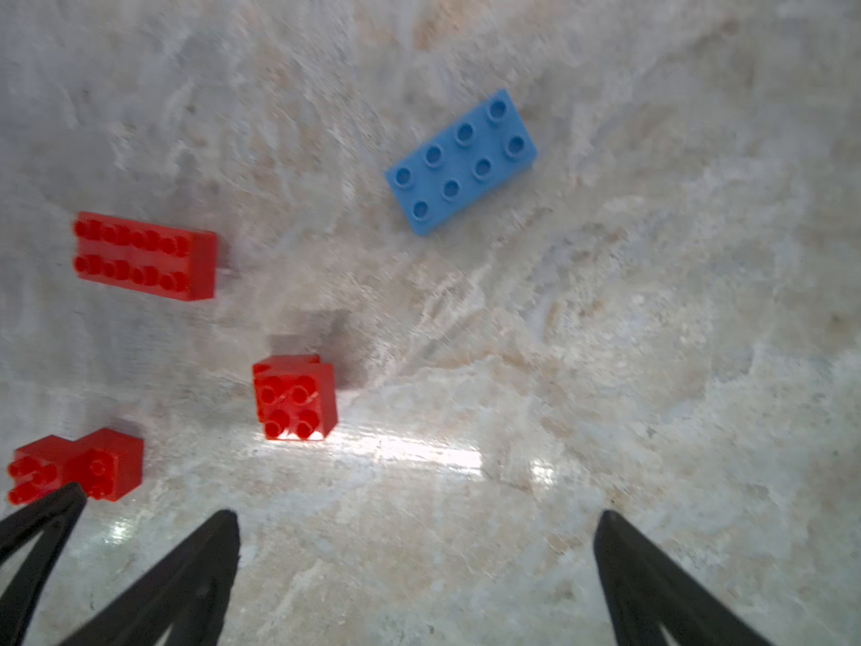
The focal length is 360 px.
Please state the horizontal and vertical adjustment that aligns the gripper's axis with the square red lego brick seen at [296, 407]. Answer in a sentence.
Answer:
In the gripper's own frame, pointing the fingers straight at the square red lego brick seen at [296, 407] calls for a shift of 6.3cm left and 2.4cm down.
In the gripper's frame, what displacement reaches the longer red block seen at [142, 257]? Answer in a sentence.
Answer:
The TCP reaches the longer red block seen at [142, 257] after a tool-frame translation of 13.9cm left, 3.6cm up and 10.8cm forward.
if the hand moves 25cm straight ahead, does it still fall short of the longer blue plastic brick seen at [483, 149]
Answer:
no
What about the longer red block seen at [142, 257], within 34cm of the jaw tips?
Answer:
yes
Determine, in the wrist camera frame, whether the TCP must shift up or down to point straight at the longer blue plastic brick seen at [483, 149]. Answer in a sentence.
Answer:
Camera frame says up.
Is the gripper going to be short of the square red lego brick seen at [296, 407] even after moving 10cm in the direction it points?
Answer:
no
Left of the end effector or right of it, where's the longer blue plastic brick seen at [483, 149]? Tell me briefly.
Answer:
Right, as far as I can tell.
